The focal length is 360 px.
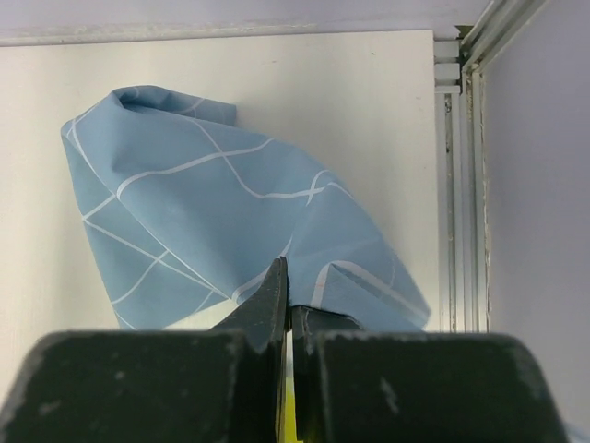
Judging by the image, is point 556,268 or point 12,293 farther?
point 12,293

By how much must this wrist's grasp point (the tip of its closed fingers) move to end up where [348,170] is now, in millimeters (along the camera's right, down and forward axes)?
(68, -81, 295)

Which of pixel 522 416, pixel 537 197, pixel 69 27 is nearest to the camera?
pixel 522 416

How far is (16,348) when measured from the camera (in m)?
0.457

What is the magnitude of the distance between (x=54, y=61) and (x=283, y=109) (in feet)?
1.047

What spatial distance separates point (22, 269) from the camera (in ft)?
1.521

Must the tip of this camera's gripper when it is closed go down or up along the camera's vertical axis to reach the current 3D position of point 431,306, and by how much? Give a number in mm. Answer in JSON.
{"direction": "down", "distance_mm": 83}

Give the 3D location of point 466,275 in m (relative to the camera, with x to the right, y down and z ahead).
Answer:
(0.212, 0.065, 0.443)

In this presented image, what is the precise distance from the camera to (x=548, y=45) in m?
0.339

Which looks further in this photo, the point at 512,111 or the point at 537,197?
the point at 512,111

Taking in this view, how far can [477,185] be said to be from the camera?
0.452 metres

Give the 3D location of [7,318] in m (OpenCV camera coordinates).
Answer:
(-0.371, 0.124, 0.460)

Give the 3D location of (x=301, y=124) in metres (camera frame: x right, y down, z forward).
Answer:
(0.009, -0.124, 0.452)

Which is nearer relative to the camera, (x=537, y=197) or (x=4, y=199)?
(x=537, y=197)

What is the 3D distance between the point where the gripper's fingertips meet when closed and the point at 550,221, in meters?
0.306

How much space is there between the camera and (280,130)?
17.83 inches

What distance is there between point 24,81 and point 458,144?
58.2 centimetres

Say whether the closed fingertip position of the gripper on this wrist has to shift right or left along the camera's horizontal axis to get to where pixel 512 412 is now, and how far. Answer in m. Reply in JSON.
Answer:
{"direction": "right", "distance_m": 0.020}

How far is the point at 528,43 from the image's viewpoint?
14.49 inches

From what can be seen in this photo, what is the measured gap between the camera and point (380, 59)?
17.75 inches

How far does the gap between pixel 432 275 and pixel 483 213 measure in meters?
0.106

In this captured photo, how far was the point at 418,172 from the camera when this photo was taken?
439 millimetres

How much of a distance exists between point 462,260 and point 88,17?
1.801ft

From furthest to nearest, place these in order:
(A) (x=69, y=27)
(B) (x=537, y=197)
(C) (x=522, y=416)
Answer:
(A) (x=69, y=27)
(B) (x=537, y=197)
(C) (x=522, y=416)

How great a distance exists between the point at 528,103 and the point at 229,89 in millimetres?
343

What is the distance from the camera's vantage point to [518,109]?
0.387 metres

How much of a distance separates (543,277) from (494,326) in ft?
0.375
